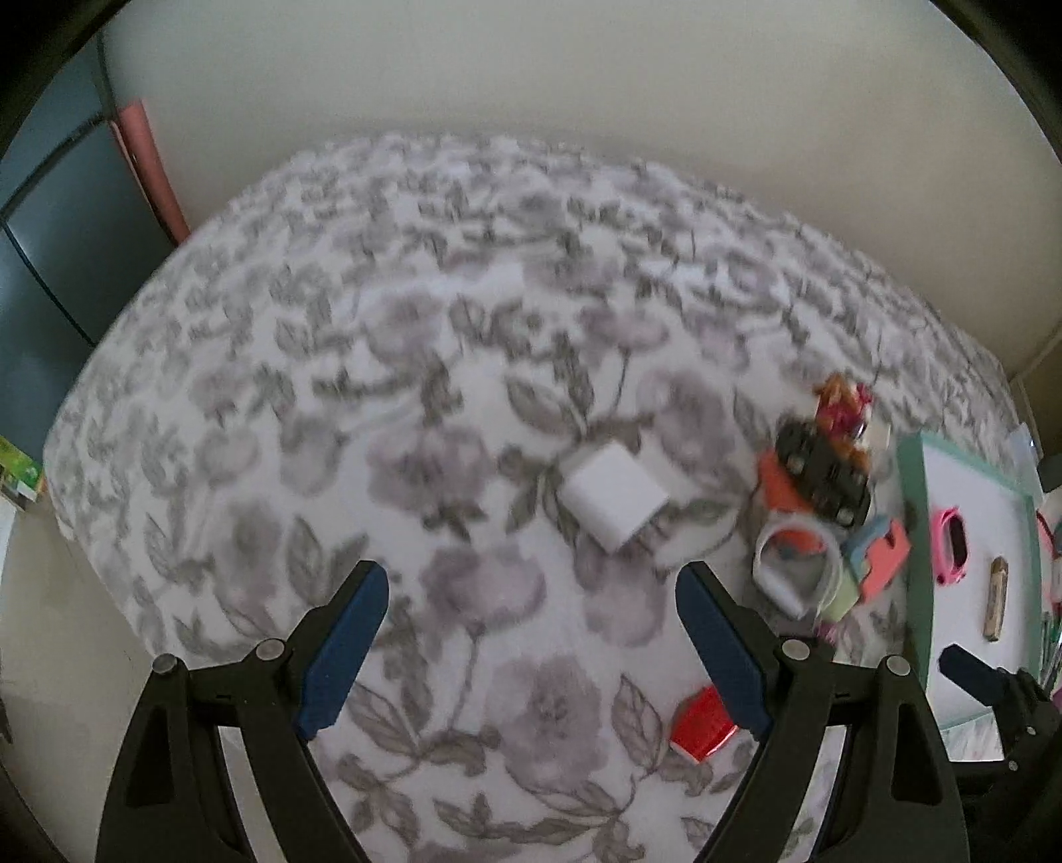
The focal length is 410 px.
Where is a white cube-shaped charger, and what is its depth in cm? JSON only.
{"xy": [614, 496], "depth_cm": 19.8}
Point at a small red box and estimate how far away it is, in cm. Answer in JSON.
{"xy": [704, 724], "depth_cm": 15.4}
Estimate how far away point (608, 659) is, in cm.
18.6
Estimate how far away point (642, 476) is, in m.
0.203
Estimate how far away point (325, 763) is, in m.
0.154
